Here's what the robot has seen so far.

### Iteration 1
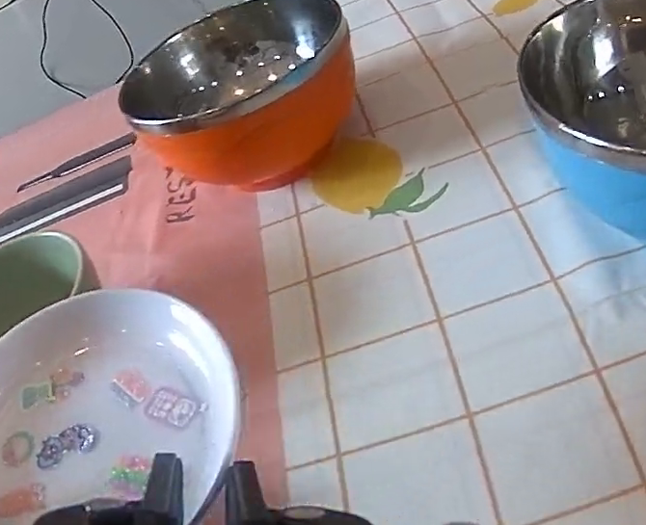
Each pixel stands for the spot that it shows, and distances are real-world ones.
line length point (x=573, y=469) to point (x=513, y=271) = 9 centimetres
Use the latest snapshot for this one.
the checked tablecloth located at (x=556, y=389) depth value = 24 centimetres

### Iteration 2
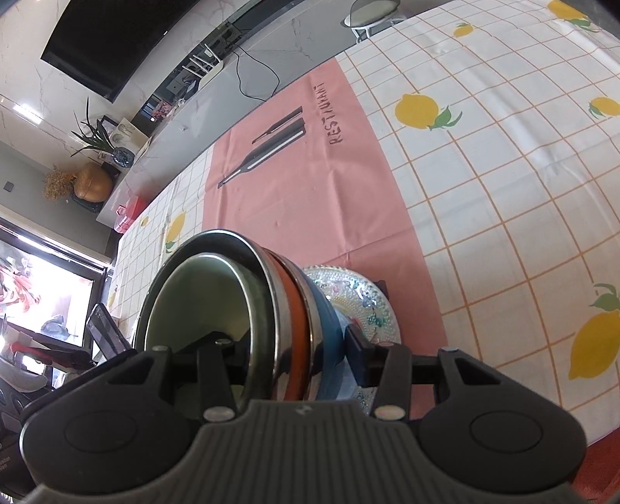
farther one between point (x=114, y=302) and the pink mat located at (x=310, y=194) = Point (x=114, y=302)
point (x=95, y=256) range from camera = 206 centimetres
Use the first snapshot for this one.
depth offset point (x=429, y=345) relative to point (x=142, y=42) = -123 centimetres
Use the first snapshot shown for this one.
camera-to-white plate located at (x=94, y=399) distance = 19 centimetres
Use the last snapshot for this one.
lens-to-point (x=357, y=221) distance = 26 centimetres
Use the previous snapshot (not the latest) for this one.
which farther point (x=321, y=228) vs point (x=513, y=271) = Point (x=321, y=228)
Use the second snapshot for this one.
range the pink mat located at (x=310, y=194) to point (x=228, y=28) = 152 centimetres
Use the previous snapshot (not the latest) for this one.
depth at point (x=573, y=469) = 22 centimetres
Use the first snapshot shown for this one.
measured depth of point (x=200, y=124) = 32 centimetres
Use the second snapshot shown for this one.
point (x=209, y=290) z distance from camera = 16 centimetres
